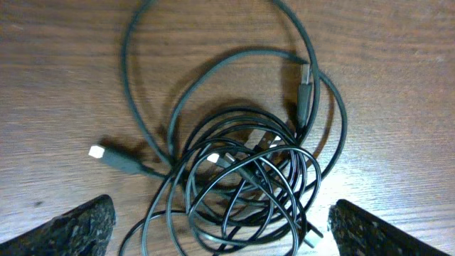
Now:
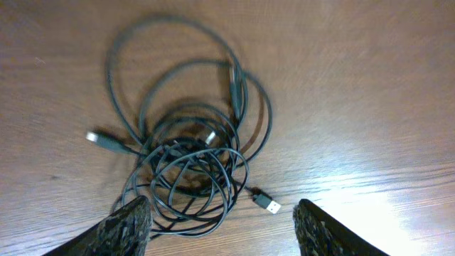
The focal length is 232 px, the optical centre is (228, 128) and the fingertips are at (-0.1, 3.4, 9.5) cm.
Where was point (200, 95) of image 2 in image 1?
[254, 98]
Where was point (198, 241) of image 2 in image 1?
out of view
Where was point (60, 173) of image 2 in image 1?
[49, 197]
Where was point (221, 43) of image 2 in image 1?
[293, 25]
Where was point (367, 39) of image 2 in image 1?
out of view
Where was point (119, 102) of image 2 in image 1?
[139, 101]
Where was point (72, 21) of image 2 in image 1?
out of view
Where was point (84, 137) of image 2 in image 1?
[85, 151]
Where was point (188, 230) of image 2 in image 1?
out of view
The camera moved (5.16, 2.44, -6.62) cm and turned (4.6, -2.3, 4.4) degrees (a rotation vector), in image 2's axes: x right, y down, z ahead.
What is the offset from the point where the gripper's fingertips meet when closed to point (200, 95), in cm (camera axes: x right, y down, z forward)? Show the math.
Match in image 1: (254, 98)
Lens distortion: small
With the camera's turn undone = (254, 98) rotated by (-4.6, 2.3, -4.4) degrees = (262, 114)
Disparity in x = 262 - 200 = 62 px
Pixels from centre = 262 - 228 = 34 px
Depth = (focal length * move right - pixels from centre * move ahead) / disparity = (232 * 5.16 - 34 * (-6.62)) / 62 = (1197.12 - (-225.08)) / 62 = 1422.2 / 62 = 22.9 cm
Right of the camera = (x - centre x) * depth / focal length = (200 - 228) * 22.9 / 232 = -2.8 cm
Down from the camera = (y - centre y) * depth / focal length = (95 - 128) * 22.9 / 232 = -3.3 cm
From the fingertips = (right, down, depth) - fingertips = (-2.8, -3.3, 22.9) - (-0.1, 3.4, 9.5) = (-2.7, -6.7, 13.4) cm
Would closing now pinch that exact spot? no
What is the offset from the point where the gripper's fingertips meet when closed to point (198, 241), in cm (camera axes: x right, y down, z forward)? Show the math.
Match in image 1: out of view, so can't triangulate
Depth by eye ~ 25.2 cm
Right of the camera = (x - centre x) * depth / focal length = (198 - 228) * 25.2 / 232 = -3.3 cm
Down from the camera = (y - centre y) * depth / focal length = (241 - 128) * 25.2 / 232 = 12.3 cm
From the fingertips = (right, down, depth) - fingertips = (-3.3, 12.3, 25.2) - (-0.1, 3.4, 9.5) = (-3.2, 8.9, 15.7) cm
Would closing now pinch that exact spot? no
